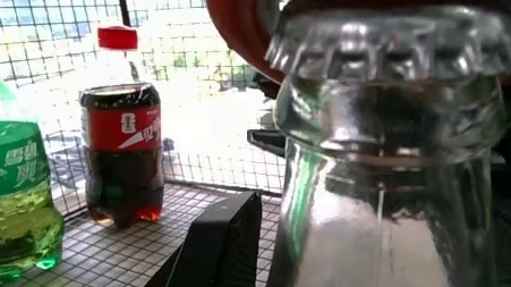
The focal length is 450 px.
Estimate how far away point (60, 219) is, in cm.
32.7
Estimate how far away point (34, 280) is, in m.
0.308
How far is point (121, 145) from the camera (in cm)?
35.3
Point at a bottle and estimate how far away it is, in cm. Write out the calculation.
Pixel: (121, 109)
Edge pixels: (116, 26), (127, 224)
Size in pixels = √((127 - 116)² + (224 - 26)²) = 198 px
Real size ≈ 16.3 cm
Depth = focal length × real size / size in pixels = 450 × 16.3 / 198 = 37.0 cm
